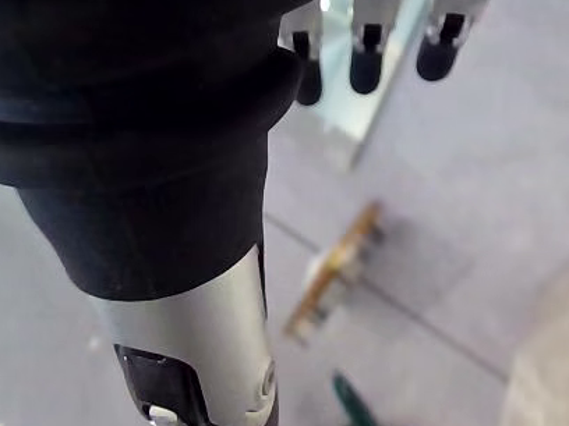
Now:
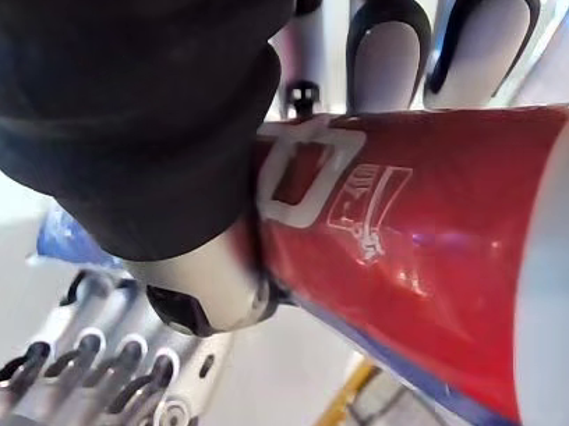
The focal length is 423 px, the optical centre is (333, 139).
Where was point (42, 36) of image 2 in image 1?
on the gripper
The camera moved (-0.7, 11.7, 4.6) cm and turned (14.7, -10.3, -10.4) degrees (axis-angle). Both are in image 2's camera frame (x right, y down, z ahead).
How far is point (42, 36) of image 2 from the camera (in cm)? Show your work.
In image 1: it moves with the camera, so can't triangulate
Depth by eye ≈ 4.8 cm
